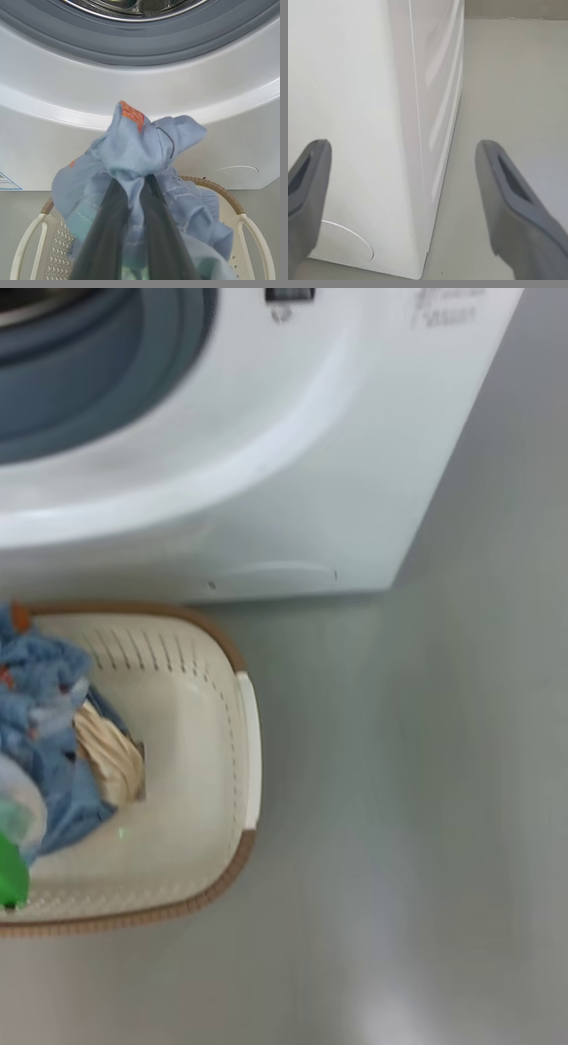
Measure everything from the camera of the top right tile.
**Find the depth of the spot at (x=433, y=102).**
I'd estimate 15.3 inches.

**Need the farther of the spot at (x=532, y=81) and the spot at (x=508, y=197) from the camera.**
The farther one is the spot at (x=532, y=81).

**Let me know the depth of the spot at (x=405, y=6).**
About 9.4 inches from the camera.

**Is the spot at (x=417, y=196) less than 8 inches out from the lens?**
No

